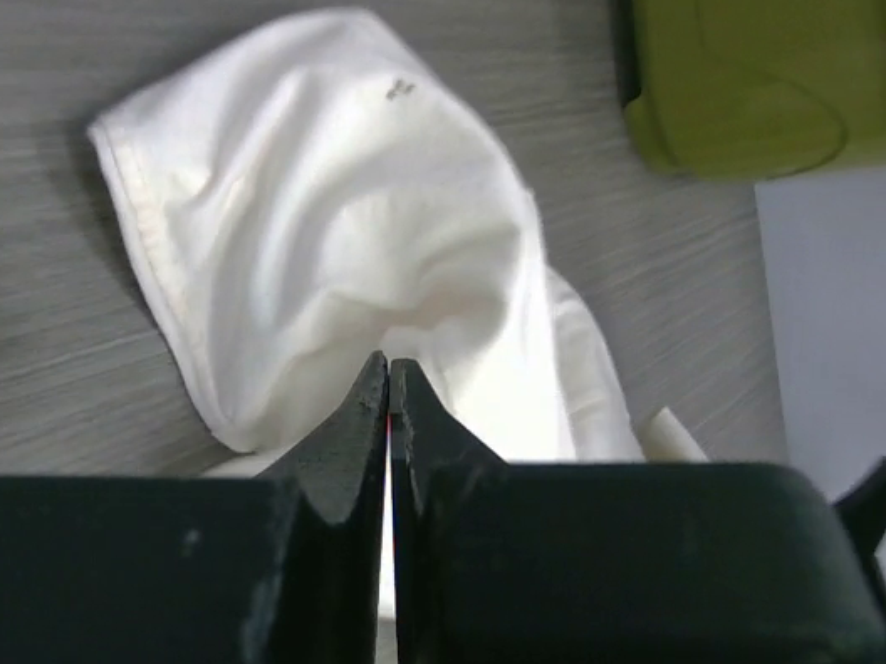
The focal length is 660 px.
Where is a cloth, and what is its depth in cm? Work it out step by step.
Location: (323, 212)
Opposite edges: (173, 351), (535, 209)
Span in pixels = √((535 - 173)² + (351 - 209)²) = 389 px
Real span ≈ 13.5 cm
Depth = focal length · real span / span in pixels = 660 · 13.5 / 389 = 22.9 cm
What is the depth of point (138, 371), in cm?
22.4
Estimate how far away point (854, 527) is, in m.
0.307
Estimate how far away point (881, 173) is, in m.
0.567
